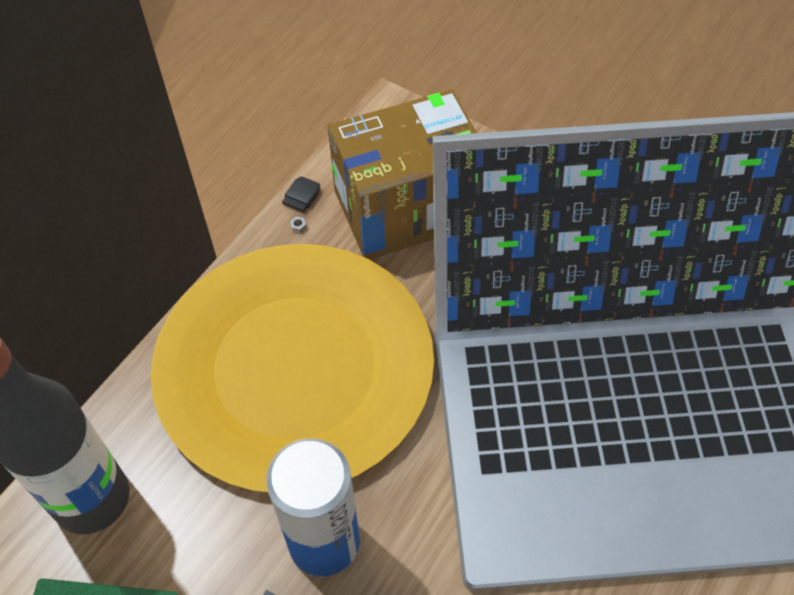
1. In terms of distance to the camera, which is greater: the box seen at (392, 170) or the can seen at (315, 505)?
The box.
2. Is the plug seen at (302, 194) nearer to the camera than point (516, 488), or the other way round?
Point (516, 488).
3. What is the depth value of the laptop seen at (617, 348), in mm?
About 781 millimeters.
